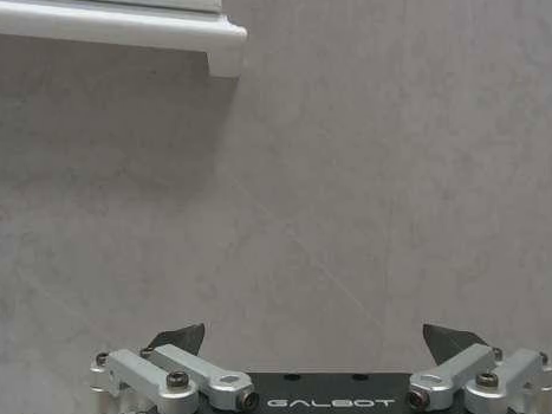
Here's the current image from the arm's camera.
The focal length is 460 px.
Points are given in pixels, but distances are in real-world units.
The spot at pixel 222,304 lies at a distance from the spot at pixel 226,32 of about 26.5 cm.
Looking through the camera, the spot at pixel 311,26 is about 46.8 cm away.
Of the two, the spot at pixel 226,32 and the spot at pixel 119,201, the one nearest the camera is the spot at pixel 226,32.
Taking depth into account, the spot at pixel 119,201 and the spot at pixel 311,26 are 25.8 cm apart.
The z-distance from the camera to the spot at pixel 222,304 is 47.7 cm.
The direct distance between the spot at pixel 383,26 and the spot at pixel 114,278 works out to 37.4 cm.
In camera coordinates, the spot at pixel 114,278 has a depth of 46.3 cm.
